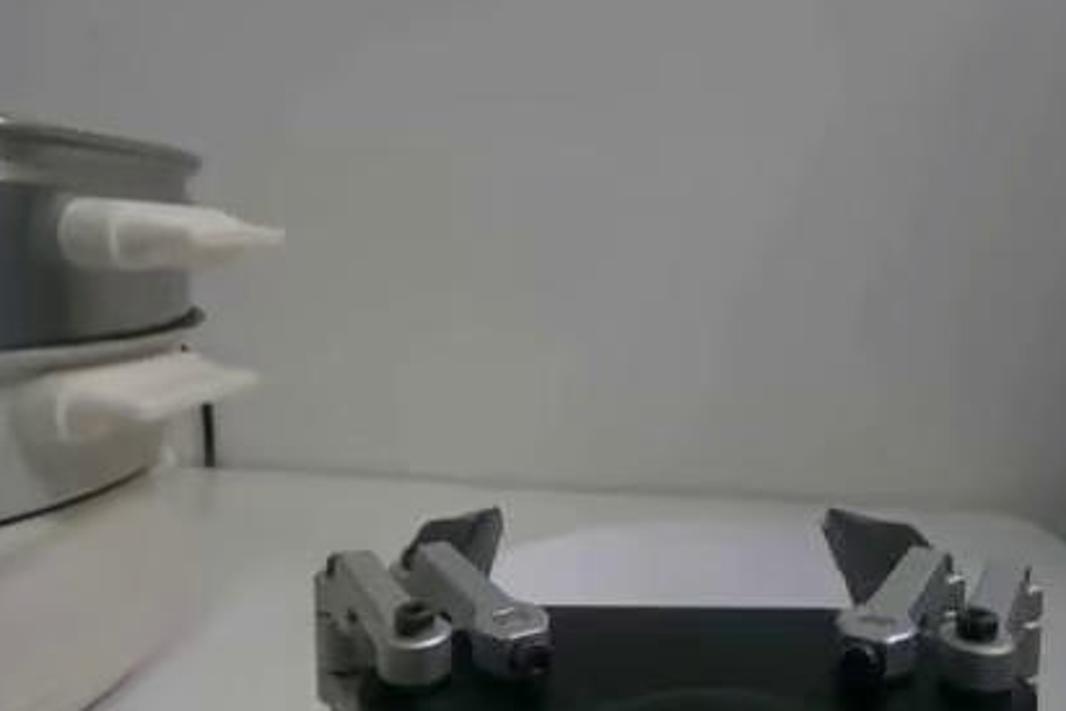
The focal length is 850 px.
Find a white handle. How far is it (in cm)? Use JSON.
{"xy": [118, 234], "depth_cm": 28.1}
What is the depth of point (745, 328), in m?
0.642
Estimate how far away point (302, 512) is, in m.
0.569
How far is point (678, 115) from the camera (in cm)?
62.0
